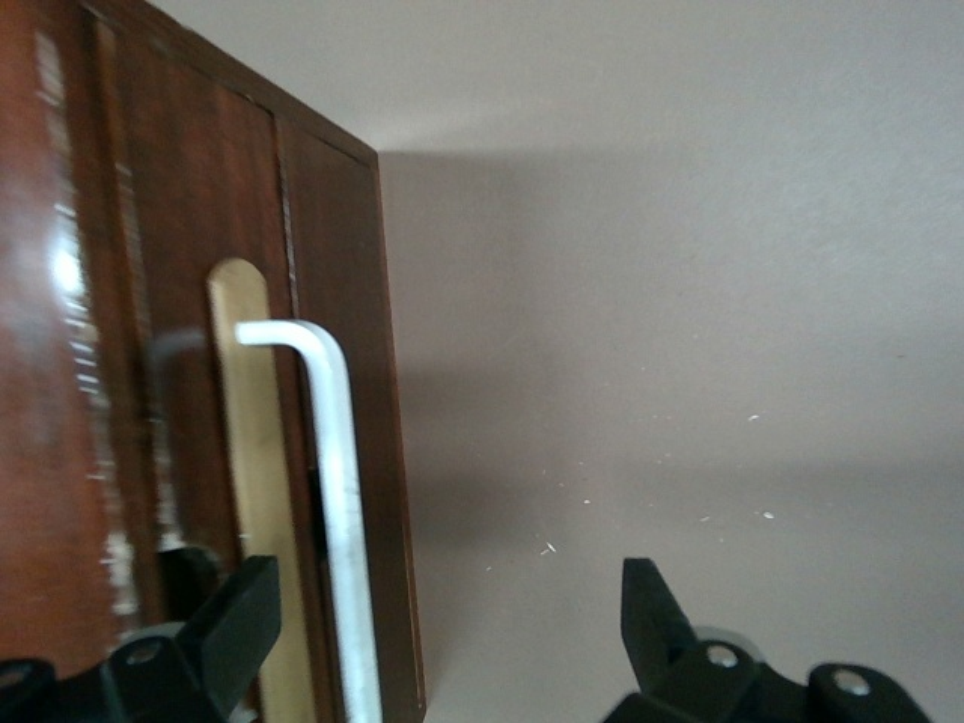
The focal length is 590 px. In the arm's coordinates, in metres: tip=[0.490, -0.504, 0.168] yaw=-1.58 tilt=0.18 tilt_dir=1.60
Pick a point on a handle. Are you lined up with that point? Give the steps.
Handle: at (306, 338)
Where the gripper would land: (525, 445)
Offset right in the image ≈ -0.051 m
Offset up in the image ≈ 0.070 m
Image right, in the arm's axes = (cos(yaw), sin(yaw)) = (cos(-1.58), sin(-1.58)) = (-0.009, -1.000)
Image up, in the arm's axes = (-sin(yaw), cos(yaw)) = (1.000, -0.009)
Move = offset right · image right + offset up · image up = -0.051 · (-0.009, -1.000) + 0.070 · (1.000, -0.009) = (0.070, 0.050) m
Goal = tip + move = (0.490, -0.504) + (0.070, 0.050) = (0.560, -0.454) m
Length of the move = √(0.070² + 0.050²) = 0.086 m
Lined up (within 0.02 m)? 0.086 ≥ 0.02, so no
